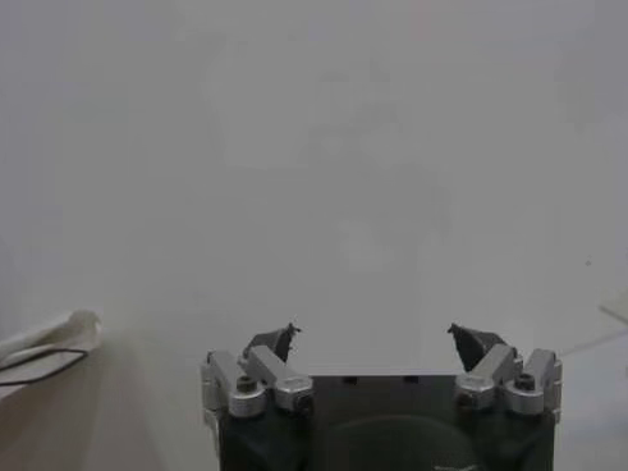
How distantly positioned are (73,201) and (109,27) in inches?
9.97

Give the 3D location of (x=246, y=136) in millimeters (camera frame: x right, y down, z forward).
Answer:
(-98, -145, 627)

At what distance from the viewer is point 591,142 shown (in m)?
0.604

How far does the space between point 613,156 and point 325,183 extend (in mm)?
445

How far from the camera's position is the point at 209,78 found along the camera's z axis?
2.025 ft

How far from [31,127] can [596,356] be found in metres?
0.902

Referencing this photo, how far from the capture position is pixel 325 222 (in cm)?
63.9

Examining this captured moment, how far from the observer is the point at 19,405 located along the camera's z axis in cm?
70.4

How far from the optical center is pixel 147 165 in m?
0.639

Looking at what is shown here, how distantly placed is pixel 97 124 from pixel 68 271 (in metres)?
0.226

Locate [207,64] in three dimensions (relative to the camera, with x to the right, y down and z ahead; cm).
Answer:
(-15.0, -24.3, 61.4)

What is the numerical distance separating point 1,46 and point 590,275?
93.4 cm

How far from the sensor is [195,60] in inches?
24.20

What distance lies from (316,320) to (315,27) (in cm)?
43.3

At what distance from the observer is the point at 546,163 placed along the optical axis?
0.612 metres

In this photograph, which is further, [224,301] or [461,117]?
[224,301]

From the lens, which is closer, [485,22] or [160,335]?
[485,22]

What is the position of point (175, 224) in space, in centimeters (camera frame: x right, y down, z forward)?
(-20.5, -1.6, 64.9)

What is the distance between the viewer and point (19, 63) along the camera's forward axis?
62.7 cm

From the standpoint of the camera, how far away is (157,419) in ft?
2.280
